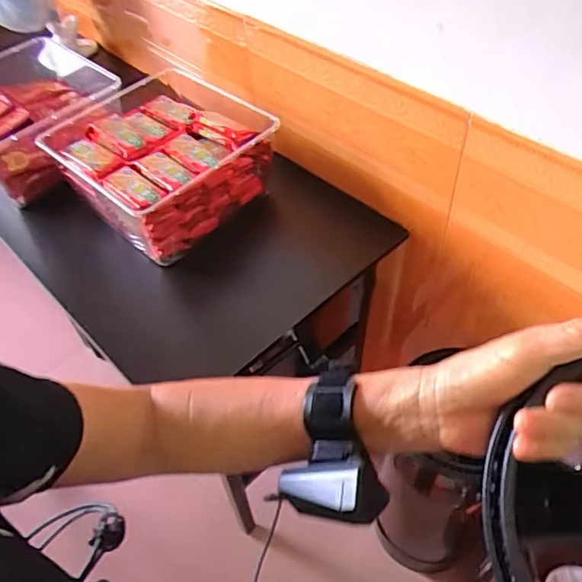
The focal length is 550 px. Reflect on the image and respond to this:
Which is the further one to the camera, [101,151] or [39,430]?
[101,151]

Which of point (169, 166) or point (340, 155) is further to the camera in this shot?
point (340, 155)

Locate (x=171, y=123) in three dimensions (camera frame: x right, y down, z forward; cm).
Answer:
(-20.0, -28.1, 92.5)

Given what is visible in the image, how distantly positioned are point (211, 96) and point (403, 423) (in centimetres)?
78.0

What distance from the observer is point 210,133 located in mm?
901

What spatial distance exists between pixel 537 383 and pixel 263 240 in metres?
0.680

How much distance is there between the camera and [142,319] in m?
0.934

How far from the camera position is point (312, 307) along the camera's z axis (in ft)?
2.857

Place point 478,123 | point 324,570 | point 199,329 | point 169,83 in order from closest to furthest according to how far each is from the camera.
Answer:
point 478,123 < point 199,329 < point 169,83 < point 324,570

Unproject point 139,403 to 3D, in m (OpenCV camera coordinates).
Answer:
(-0.108, 0.079, 0.390)

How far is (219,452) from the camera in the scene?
388 mm

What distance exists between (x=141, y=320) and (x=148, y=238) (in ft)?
0.535

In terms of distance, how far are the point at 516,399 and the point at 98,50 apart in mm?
1289

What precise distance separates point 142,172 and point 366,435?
0.608 metres

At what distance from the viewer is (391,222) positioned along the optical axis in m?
0.923

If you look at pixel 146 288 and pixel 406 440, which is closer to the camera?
pixel 406 440

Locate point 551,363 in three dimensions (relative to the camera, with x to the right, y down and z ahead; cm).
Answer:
(14.1, 3.9, 29.8)

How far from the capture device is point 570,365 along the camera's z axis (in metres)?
0.297

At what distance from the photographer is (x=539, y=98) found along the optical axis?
0.775m

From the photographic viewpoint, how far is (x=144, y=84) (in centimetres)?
97.6

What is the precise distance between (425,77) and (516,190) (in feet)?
0.814

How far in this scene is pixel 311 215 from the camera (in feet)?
3.147

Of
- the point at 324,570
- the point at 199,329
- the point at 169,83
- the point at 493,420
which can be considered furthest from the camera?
the point at 324,570
